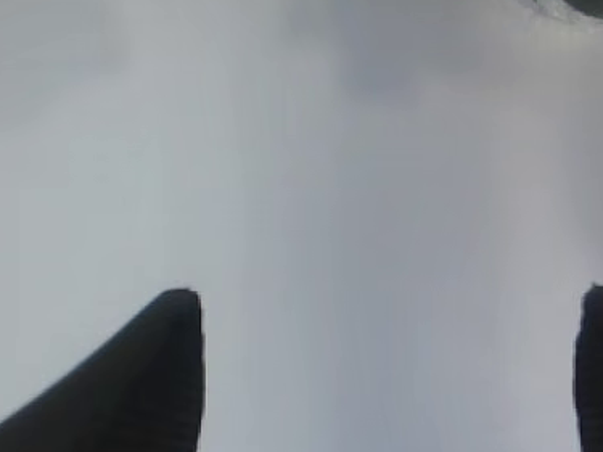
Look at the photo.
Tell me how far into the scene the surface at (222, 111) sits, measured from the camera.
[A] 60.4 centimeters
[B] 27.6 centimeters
B
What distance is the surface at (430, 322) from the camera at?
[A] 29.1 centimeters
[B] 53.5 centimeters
A
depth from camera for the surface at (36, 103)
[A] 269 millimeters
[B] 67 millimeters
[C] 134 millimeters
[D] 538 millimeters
A
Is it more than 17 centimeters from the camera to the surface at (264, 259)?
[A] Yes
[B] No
A
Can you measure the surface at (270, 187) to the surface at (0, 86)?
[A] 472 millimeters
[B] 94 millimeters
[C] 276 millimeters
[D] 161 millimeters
B
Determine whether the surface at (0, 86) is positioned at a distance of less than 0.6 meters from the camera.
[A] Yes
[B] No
A
